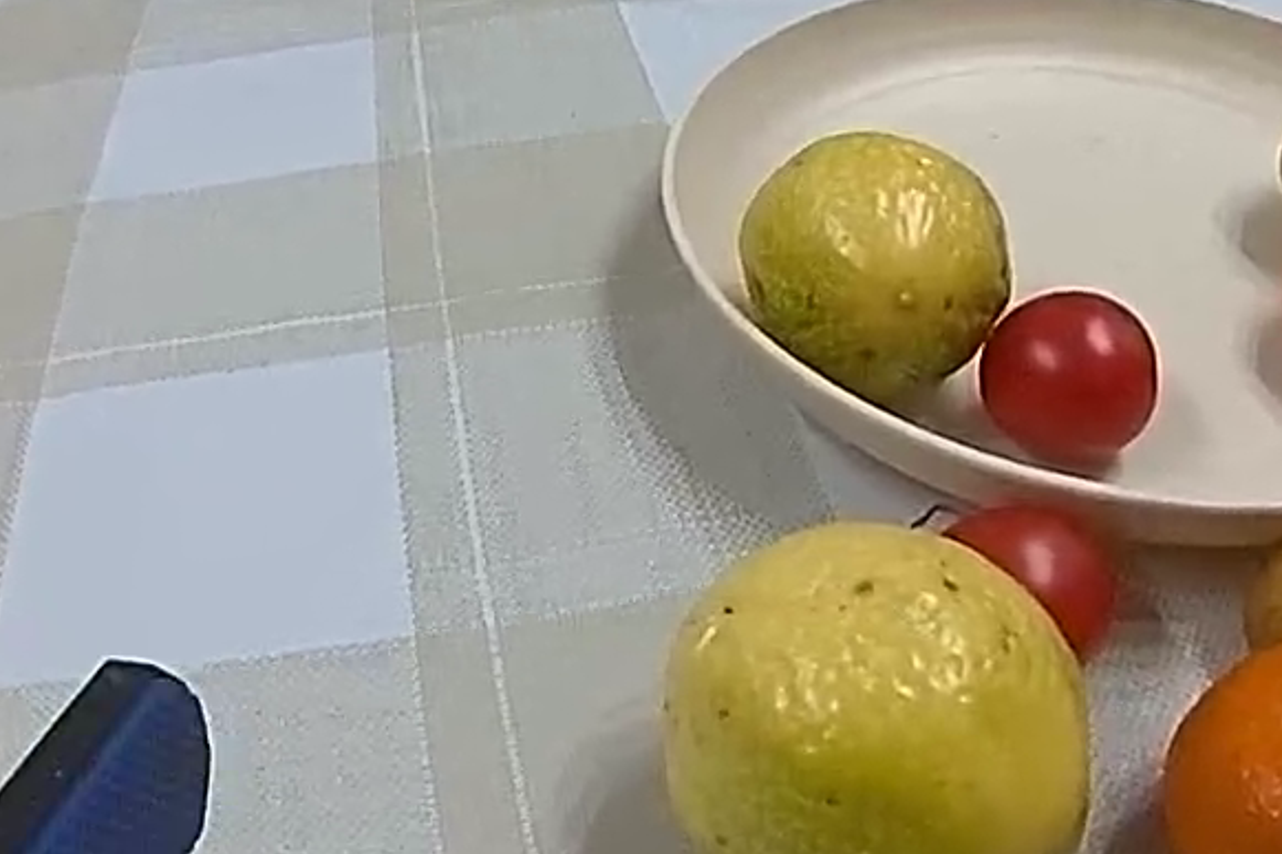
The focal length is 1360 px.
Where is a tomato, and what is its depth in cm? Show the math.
Pixel: (1066, 378)
Edges: (978, 377), (1157, 377)
Span in pixels = 1157 - 978 = 179 px
Real span ≈ 3.1 cm
Distance from the camera = focal length · real span / span in pixels = 1360 · 3.1 / 179 = 23.6 cm
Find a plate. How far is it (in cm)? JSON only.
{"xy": [1115, 118], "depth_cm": 33.6}
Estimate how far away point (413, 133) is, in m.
0.336
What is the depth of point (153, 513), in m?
0.227
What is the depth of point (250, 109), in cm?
34.8
